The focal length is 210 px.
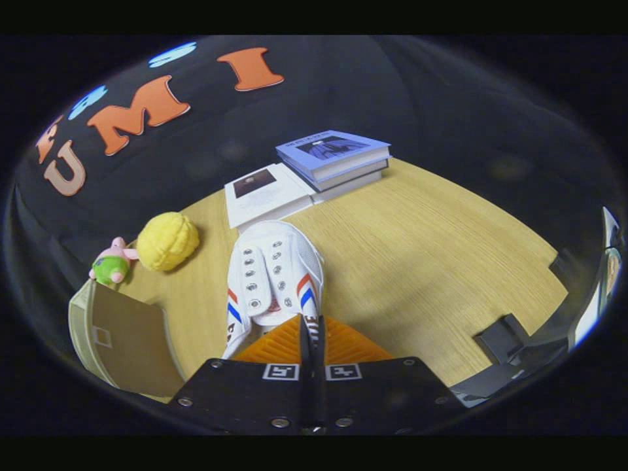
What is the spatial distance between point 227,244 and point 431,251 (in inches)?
14.85

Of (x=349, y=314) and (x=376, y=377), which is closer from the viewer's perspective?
(x=376, y=377)

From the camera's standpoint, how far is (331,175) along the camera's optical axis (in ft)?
1.25

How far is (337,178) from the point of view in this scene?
40.4 centimetres

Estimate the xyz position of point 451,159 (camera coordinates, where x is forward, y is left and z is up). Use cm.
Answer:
(80.0, -64.6, 42.0)

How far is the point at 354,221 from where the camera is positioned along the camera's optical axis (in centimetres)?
37.5

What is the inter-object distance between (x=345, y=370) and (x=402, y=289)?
8.29 inches

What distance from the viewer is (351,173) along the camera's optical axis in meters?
0.41

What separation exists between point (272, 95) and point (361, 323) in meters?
0.76

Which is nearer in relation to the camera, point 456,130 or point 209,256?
point 209,256

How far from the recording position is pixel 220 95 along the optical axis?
19.49 inches

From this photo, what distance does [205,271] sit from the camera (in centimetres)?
37.1

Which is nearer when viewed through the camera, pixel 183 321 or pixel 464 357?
pixel 464 357

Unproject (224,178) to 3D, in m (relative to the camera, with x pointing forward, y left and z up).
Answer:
(0.703, 0.321, 0.237)

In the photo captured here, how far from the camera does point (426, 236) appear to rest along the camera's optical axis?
0.30 metres

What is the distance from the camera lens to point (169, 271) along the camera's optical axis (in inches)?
15.96

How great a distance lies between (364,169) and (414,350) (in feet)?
1.24

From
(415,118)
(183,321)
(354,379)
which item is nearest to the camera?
(354,379)

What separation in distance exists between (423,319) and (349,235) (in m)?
0.20

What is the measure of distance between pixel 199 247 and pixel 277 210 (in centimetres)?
20.8

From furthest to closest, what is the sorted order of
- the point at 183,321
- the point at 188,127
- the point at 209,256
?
the point at 188,127, the point at 209,256, the point at 183,321

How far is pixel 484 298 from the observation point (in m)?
0.20

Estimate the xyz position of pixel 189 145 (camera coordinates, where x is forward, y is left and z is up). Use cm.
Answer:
(57.1, 41.5, 35.1)
